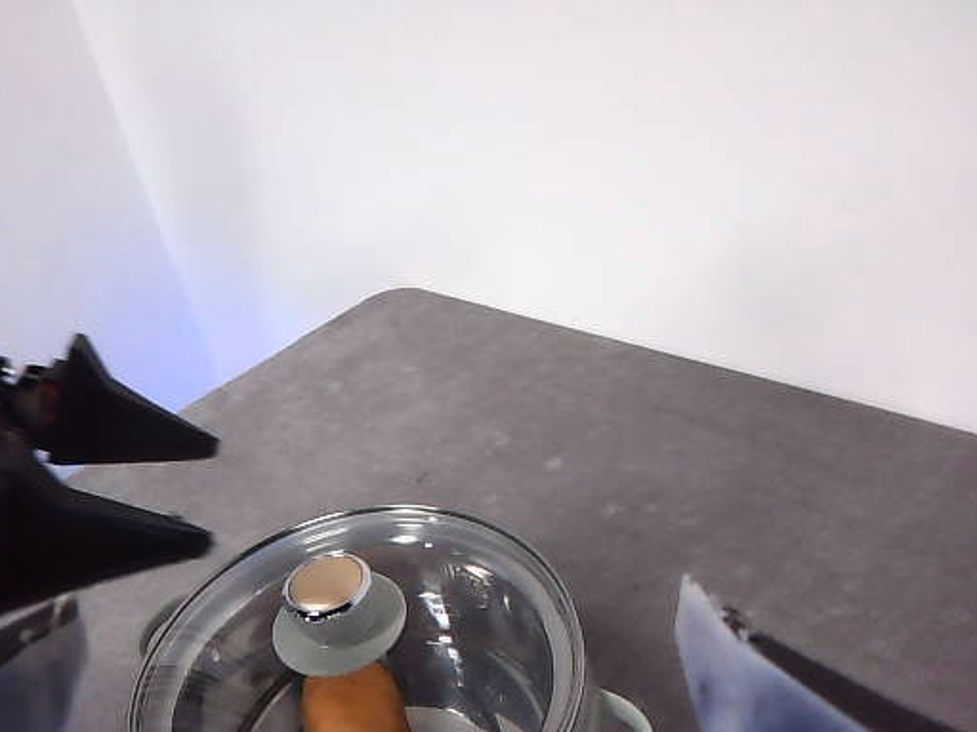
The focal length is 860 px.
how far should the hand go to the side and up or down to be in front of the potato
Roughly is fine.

Left 2 centimeters, down 23 centimeters

